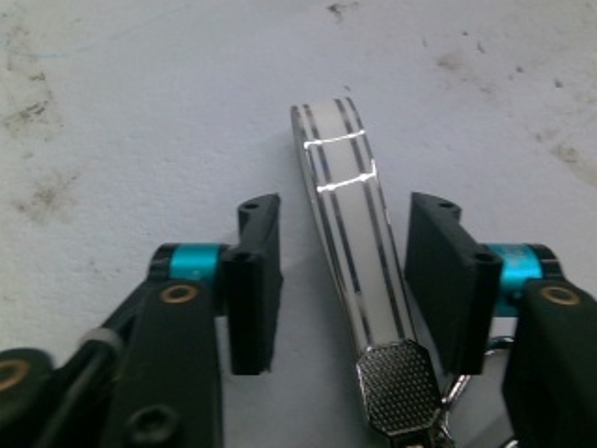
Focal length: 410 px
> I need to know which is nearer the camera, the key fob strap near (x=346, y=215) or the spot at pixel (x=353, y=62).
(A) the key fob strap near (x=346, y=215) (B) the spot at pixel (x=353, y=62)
A
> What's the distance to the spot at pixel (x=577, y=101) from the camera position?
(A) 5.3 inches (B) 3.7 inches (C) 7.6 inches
A
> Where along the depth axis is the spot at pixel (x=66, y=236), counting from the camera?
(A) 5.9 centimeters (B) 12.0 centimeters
B
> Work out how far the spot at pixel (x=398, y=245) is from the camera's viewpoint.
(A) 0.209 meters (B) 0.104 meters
B
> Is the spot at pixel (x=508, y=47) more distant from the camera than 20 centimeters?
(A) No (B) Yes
A
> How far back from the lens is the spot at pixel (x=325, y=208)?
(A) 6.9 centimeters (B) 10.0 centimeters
B
